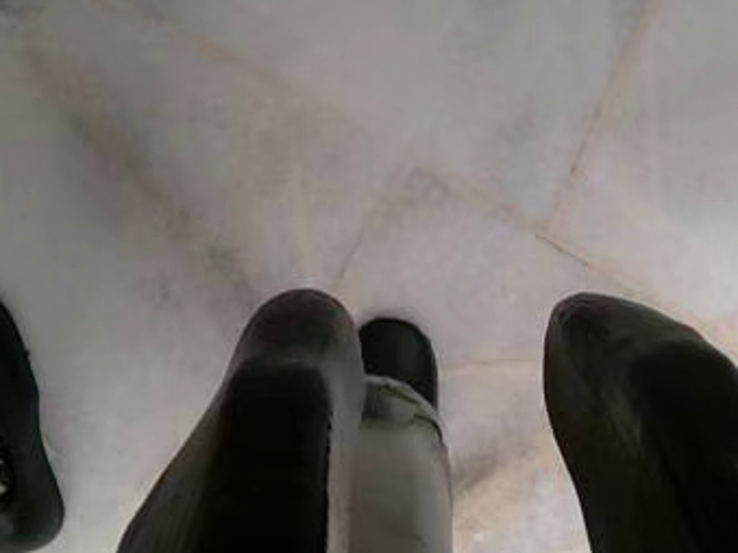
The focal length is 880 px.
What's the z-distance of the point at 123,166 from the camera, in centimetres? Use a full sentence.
The point at 123,166 sits 66.4 centimetres from the camera.

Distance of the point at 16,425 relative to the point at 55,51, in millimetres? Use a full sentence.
From the point at 55,51 to the point at 16,425 it is 283 millimetres.

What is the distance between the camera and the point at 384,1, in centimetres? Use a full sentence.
The z-distance from the camera to the point at 384,1 is 65.6 centimetres.

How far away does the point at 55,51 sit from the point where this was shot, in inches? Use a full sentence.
The camera is separated from the point at 55,51 by 26.3 inches.

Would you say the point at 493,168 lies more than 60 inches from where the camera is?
No

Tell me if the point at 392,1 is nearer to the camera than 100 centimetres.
Yes

